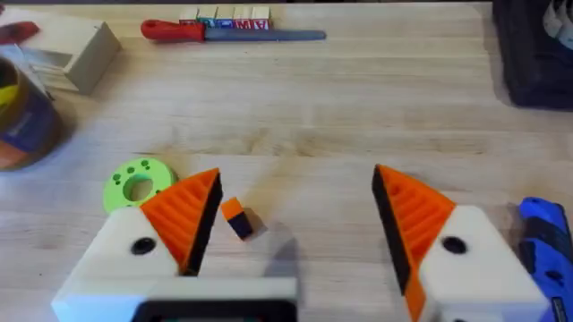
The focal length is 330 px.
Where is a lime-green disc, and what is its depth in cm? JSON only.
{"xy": [135, 182], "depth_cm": 43.1}
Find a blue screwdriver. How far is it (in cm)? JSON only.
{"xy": [543, 237], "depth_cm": 35.1}
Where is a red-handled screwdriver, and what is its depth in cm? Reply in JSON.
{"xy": [232, 32], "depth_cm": 55.1}
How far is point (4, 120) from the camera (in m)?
0.387
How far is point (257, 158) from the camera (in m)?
0.449
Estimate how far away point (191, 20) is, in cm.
54.9
